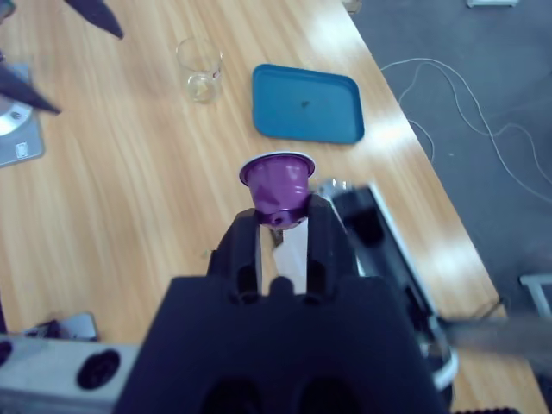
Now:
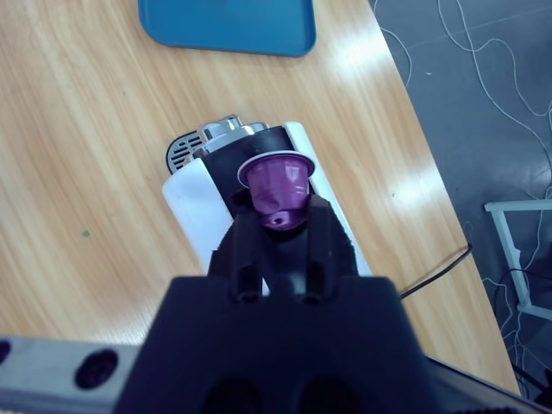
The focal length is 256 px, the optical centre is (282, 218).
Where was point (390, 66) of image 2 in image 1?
[418, 149]
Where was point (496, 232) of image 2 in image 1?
[535, 306]
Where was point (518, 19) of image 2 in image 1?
[533, 107]
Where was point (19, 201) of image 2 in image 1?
[164, 229]
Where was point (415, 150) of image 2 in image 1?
[444, 214]
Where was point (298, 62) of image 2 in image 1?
[352, 148]
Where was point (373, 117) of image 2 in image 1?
[409, 188]
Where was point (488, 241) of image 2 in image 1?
[528, 315]
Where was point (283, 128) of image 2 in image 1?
[370, 188]
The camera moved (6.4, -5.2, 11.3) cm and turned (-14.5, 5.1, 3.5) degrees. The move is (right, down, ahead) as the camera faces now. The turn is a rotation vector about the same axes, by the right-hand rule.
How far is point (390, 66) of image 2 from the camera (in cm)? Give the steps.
Match in image 1: (418, 149)
Lens distortion: small
Without the rotation = (418, 149) rotated by (14.5, -5.1, -3.5) degrees = (396, 69)
Shift in x = 396 - 390 = 6 px, too small to triangulate
Depth by eye ≈ 43.1 cm
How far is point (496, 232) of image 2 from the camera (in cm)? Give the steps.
Match in image 1: (535, 306)
Lens distortion: too large to triangulate
Depth by eye ≈ 157.9 cm
